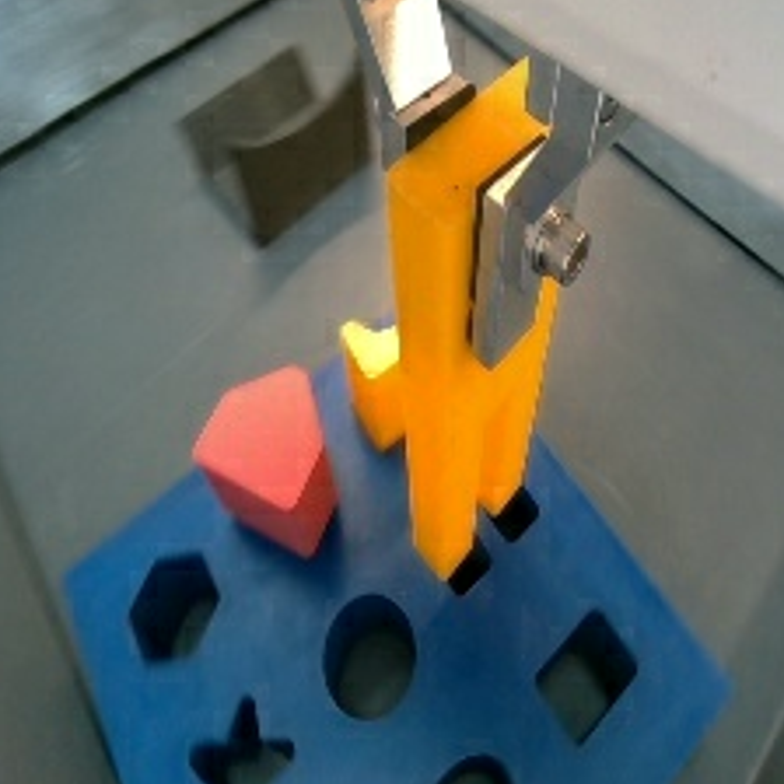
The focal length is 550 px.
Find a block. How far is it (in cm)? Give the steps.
Pixel: (260, 449)
Opposite edges: (210, 481), (326, 455)
Apparent size = √((326 − 210)² + (481 − 455)²) = 119 px
Actual size ≈ 5.2 cm
Depth = focal length × actual size ÷ apparent size = 550 × 5.2 ÷ 119 = 24.0 cm
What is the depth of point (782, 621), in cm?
30.1
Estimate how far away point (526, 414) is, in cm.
20.2
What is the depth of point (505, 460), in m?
0.213
